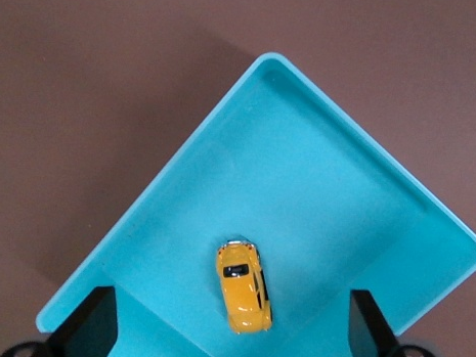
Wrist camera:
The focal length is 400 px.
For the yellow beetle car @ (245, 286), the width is 1.7 inches.
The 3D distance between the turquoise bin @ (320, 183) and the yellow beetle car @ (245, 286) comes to 5.0 inches.
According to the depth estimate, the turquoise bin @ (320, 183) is 15.6 inches from the camera.
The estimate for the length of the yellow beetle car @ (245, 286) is 3.8 inches.
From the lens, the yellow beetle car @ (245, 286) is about 15.4 inches away.
